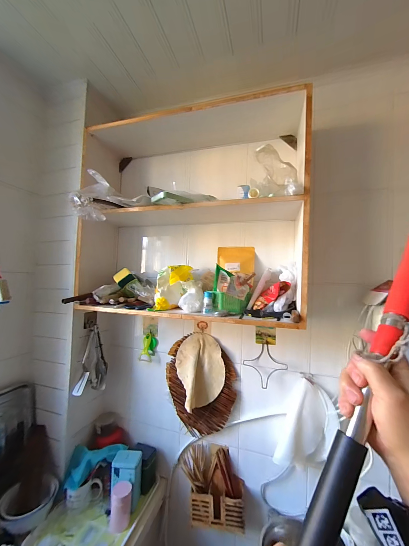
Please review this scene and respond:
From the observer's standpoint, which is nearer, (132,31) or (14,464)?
(132,31)

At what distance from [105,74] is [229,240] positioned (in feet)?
2.515

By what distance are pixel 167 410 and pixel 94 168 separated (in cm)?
98.1

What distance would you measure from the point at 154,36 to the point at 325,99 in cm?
58.8

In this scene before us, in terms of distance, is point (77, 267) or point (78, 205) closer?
point (78, 205)

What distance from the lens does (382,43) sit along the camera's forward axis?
2.101 feet

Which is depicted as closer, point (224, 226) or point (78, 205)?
point (78, 205)

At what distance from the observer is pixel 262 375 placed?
816 mm

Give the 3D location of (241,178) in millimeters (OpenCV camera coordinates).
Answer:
(141, -363, 851)

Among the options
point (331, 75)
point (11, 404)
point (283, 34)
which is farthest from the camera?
point (11, 404)

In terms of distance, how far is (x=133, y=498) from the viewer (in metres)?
0.749

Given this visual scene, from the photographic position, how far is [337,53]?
0.688 metres

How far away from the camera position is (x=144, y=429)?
3.025 feet

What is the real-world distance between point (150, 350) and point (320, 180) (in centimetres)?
91.6

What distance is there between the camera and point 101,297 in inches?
30.36

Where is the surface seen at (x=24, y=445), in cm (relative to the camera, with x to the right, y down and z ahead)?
(-59.7, 57.0, 73.4)

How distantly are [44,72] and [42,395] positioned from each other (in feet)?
3.774

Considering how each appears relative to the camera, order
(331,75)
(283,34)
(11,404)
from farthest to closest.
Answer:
(11,404) → (331,75) → (283,34)

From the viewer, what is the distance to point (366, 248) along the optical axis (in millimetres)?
772

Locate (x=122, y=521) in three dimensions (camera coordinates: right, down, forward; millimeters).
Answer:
(-261, 790, 707)

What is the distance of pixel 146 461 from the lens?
0.833 metres

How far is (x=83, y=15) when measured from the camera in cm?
63.7

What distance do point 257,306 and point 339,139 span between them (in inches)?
25.36
